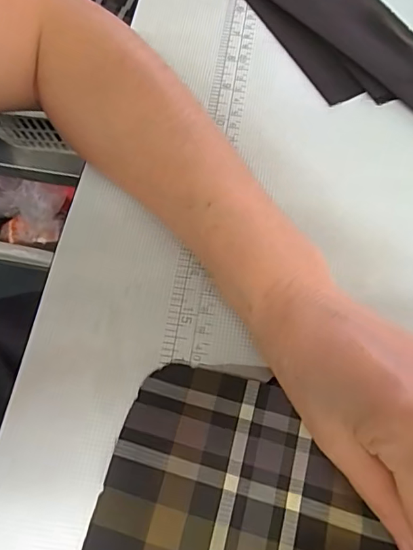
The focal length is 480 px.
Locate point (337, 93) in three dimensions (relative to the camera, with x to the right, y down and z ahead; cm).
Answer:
(8.6, -11.8, 29.3)

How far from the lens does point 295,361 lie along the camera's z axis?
19.8 cm

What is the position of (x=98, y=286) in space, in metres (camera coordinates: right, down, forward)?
(-0.057, 0.005, 0.257)

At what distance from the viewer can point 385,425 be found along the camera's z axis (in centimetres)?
16.9

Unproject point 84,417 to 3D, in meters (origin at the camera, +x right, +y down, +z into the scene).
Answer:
(-0.055, 0.063, 0.231)

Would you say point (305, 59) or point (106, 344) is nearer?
point (106, 344)

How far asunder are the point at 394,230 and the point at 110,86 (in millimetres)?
174

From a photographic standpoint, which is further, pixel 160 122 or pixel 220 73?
pixel 220 73

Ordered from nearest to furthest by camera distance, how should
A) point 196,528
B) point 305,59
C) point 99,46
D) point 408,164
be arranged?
1. point 196,528
2. point 99,46
3. point 408,164
4. point 305,59

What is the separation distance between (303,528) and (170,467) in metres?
0.061

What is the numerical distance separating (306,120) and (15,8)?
6.86 inches

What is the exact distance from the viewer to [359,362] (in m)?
0.181

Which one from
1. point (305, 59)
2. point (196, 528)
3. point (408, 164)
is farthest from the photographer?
point (305, 59)

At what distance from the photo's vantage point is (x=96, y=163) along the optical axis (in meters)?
0.257

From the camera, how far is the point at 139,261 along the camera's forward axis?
0.259 meters

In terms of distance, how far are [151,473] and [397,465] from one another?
0.105 metres

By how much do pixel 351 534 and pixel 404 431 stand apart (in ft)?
0.235

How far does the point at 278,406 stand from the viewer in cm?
22.5

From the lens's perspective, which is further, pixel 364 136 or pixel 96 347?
pixel 364 136

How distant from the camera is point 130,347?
0.243 metres

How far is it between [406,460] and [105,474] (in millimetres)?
126

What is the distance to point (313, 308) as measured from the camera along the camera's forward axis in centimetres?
20.1

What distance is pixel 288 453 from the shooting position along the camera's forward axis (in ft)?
0.721
